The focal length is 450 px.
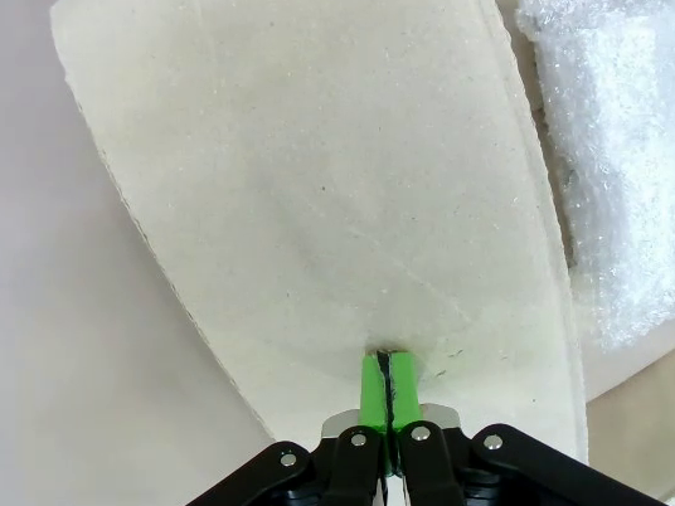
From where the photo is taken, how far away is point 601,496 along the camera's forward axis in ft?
0.24

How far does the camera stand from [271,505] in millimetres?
91

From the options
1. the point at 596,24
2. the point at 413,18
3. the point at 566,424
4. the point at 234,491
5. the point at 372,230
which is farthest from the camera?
the point at 596,24

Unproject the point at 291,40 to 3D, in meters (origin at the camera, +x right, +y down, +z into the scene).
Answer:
(-0.013, -0.058, 0.114)

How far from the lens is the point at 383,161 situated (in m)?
0.13

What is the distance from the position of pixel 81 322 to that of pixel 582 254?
292 mm

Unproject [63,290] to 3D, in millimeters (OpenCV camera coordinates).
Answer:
(-151, 19, 220)

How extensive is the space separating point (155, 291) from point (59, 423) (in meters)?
0.13

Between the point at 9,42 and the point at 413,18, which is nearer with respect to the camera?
the point at 413,18

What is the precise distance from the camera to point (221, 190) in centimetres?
13.3

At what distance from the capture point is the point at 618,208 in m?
0.23

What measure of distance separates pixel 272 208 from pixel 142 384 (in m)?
0.17

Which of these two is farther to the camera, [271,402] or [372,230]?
[271,402]

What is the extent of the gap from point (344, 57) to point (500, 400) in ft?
0.42

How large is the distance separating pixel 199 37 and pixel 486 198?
3.75 inches

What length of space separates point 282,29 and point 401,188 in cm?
5.6

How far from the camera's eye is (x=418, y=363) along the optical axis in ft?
0.50

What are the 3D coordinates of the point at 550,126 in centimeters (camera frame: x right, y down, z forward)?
(10.9, -6.6, 21.1)

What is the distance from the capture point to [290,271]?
5.58 inches

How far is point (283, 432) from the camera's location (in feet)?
0.55

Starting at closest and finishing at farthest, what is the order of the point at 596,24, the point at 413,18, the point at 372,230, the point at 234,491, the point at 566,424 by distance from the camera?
the point at 234,491 < the point at 413,18 < the point at 372,230 < the point at 566,424 < the point at 596,24

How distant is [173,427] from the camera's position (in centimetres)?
25.9

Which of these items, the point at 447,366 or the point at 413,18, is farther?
the point at 447,366
